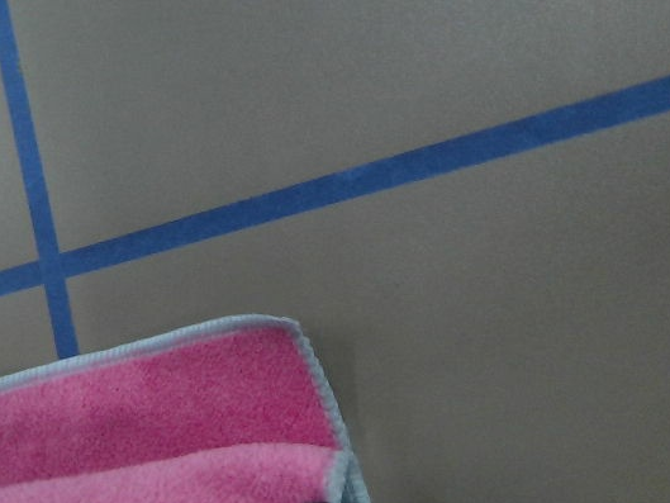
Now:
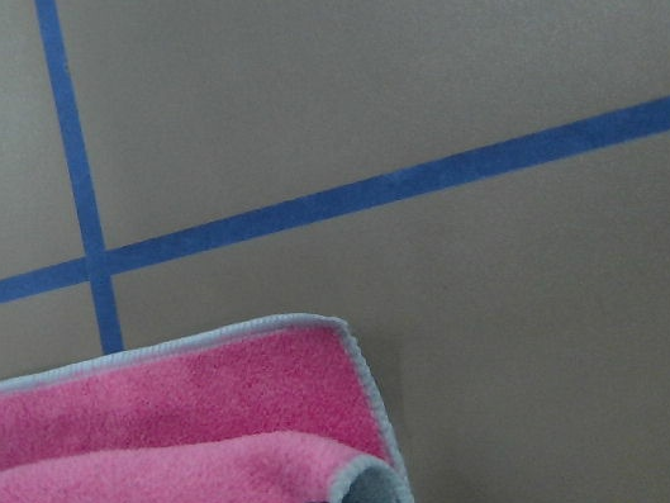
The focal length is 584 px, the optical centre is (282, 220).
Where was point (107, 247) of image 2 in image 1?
[61, 250]
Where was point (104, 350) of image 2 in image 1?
[59, 355]
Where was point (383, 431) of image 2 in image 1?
[337, 431]
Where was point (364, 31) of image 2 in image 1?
[315, 28]
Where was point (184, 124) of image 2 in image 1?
[137, 124]
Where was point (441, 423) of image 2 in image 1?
[395, 423]
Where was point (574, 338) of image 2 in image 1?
[525, 335]
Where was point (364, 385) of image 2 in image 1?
[317, 386]
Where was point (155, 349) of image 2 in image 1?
[109, 352]
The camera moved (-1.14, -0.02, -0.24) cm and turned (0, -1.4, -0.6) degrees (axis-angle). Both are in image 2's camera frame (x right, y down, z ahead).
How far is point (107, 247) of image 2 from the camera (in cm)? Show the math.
Same point in image 1: (61, 250)
Lens distortion: small
With the camera's turn undone = (61, 250) rotated by (0, 1.4, 0.6) degrees = (77, 248)
Parallax in x = 77 - 107 = -30 px
Pixels from centre = 77 - 282 = -205 px
Depth = (focal length * move right - pixels from centre * move ahead) / parallax = (584 * (-1.14) - (-205) * (-0.24)) / (-30) = (-665.76 - 49.2) / (-30) = -714.96 / (-30) = 23.8 cm
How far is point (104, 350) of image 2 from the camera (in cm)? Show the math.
Same point in image 1: (59, 355)
Lens distortion: small
With the camera's turn undone = (59, 355) rotated by (0, 1.4, 0.6) degrees = (74, 352)
Parallax in x = 74 - 104 = -30 px
Pixels from centre = 74 - 282 = -208 px
Depth = (focal length * move right - pixels from centre * move ahead) / parallax = (584 * (-1.14) - (-208) * (-0.24)) / (-30) = (-665.76 - 49.92) / (-30) = -715.68 / (-30) = 23.9 cm
